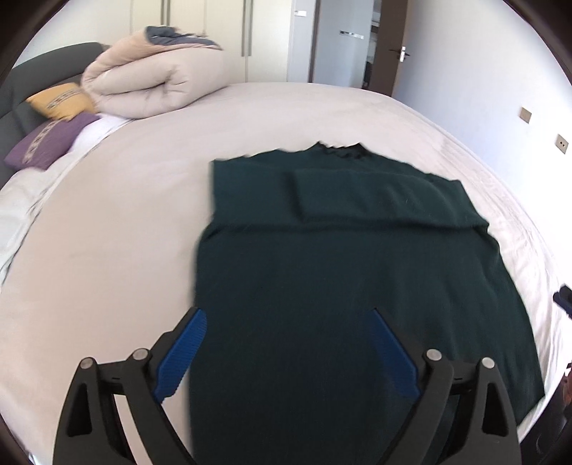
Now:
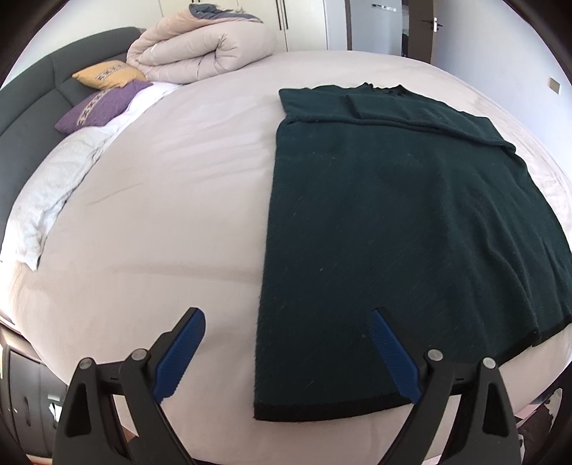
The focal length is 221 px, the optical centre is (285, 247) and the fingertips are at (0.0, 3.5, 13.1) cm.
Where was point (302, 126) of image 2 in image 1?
[227, 241]
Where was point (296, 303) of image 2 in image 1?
out of view
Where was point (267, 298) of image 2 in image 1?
out of view
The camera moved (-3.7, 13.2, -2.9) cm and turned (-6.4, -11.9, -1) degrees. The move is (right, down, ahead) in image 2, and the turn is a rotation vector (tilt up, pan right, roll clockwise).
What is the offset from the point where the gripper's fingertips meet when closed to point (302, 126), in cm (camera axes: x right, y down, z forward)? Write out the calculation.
In image 1: (227, 241)
Lens distortion: too large to triangulate
Depth by eye: about 27.1 cm
Right of the camera: about 2.4 cm
Down from the camera: about -16.7 cm
From the fingertips = (right, down, depth) - fingertips = (2.4, -16.7, 27.1) - (0.0, 3.5, 13.1) = (2.4, -20.2, 14.0) cm
If I closed now, would that point be between the fingertips? no
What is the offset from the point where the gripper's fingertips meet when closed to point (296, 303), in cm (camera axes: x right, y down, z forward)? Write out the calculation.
In image 1: out of view, so can't triangulate
Depth by eye: about 14.3 cm
Right of the camera = (x - centre x) * depth / focal length = (296 - 285) * 14.3 / 221 = 0.7 cm
Down from the camera = (y - centre y) * depth / focal length = (303 - 247) * 14.3 / 221 = 3.6 cm
From the fingertips = (right, down, depth) - fingertips = (0.7, 3.6, 14.3) - (0.0, 3.5, 13.1) = (0.7, 0.1, 1.2) cm
If I closed now, would that point be between the fingertips? maybe
